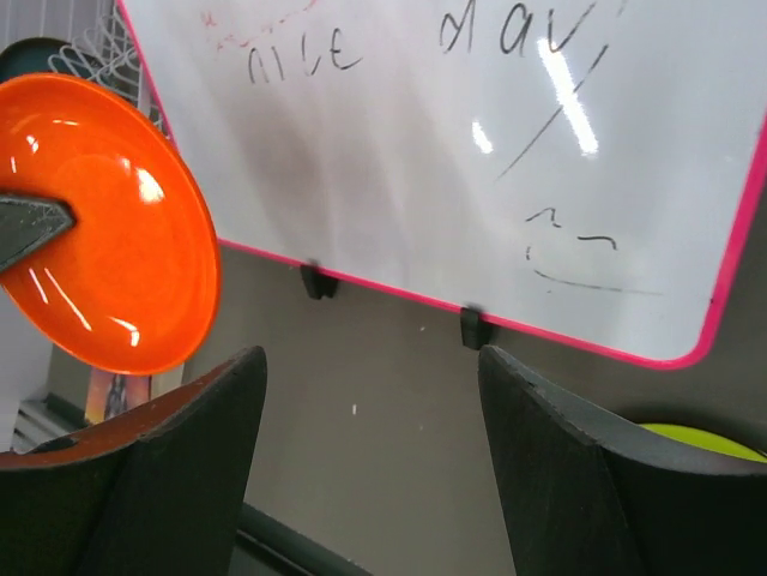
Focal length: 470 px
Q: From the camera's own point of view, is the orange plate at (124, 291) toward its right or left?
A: Left.
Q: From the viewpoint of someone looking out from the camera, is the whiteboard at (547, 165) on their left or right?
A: Right.
